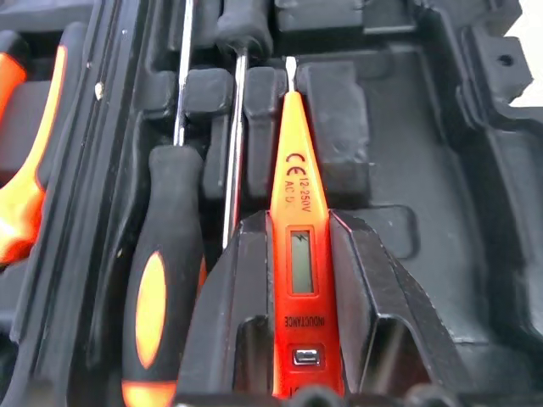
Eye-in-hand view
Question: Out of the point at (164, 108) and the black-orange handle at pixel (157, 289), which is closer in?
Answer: The black-orange handle at pixel (157, 289).

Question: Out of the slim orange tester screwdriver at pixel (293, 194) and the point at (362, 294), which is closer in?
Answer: The point at (362, 294).

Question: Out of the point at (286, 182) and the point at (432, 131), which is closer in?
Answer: The point at (286, 182).

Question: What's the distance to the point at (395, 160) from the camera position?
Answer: 0.123 m.

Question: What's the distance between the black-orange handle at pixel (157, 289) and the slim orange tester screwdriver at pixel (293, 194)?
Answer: 0.047 m.

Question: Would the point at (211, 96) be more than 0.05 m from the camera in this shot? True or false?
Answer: True.

